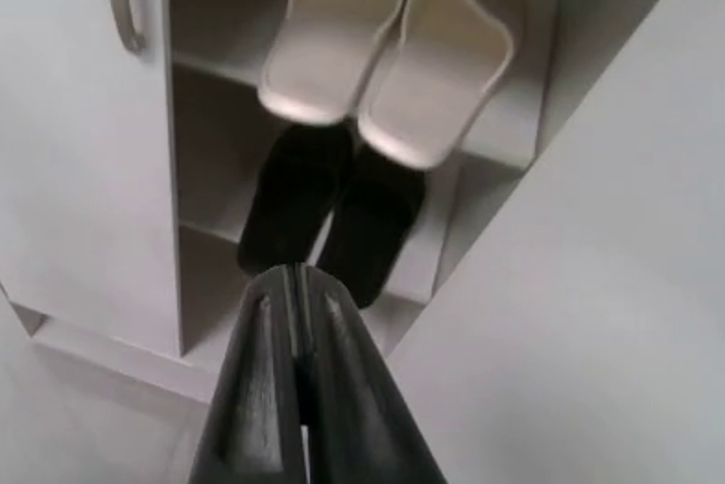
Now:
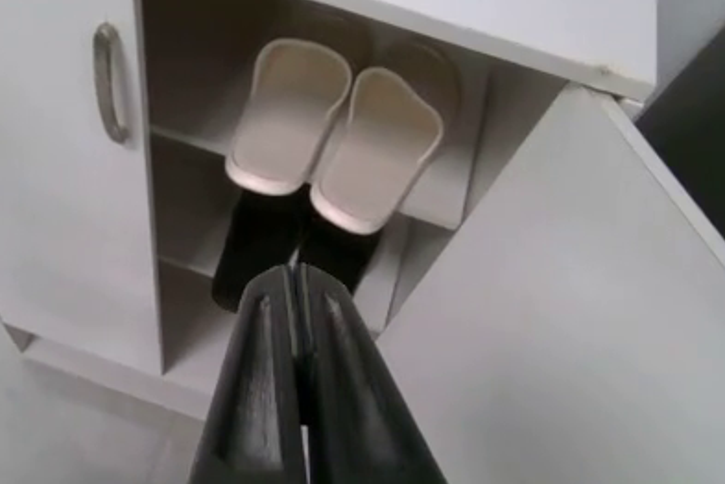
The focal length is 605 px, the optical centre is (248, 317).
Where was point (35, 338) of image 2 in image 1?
[47, 320]
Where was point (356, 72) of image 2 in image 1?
out of view
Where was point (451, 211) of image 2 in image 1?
[521, 147]
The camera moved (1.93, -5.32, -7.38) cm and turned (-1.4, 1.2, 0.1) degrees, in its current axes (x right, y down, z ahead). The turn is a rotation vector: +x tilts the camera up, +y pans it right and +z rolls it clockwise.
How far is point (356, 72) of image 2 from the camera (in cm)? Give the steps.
Match in image 1: out of view, so can't triangulate
Depth ≈ 61.7 cm
